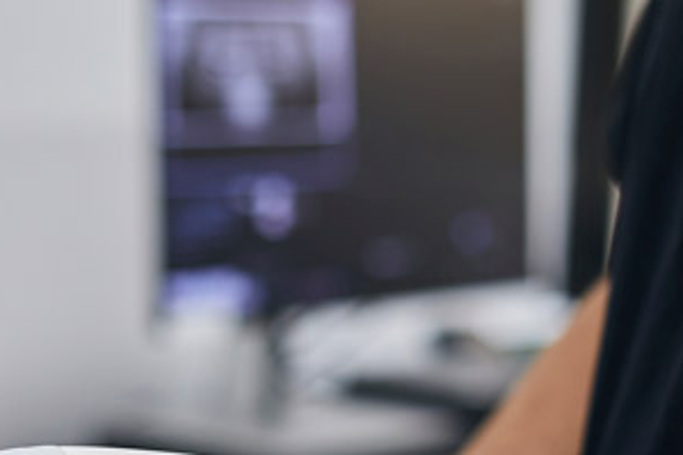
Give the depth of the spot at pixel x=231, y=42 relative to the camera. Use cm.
Maybe 182.6 centimetres.
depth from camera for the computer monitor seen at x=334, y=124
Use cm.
193.6 centimetres, roughly.
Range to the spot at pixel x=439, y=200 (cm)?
The depth is 203.2 centimetres.
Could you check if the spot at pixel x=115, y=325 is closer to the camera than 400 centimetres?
yes
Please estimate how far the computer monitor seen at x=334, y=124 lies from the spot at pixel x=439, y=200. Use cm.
About 13.8 centimetres, straight-line.
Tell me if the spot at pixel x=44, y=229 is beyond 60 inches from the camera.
yes
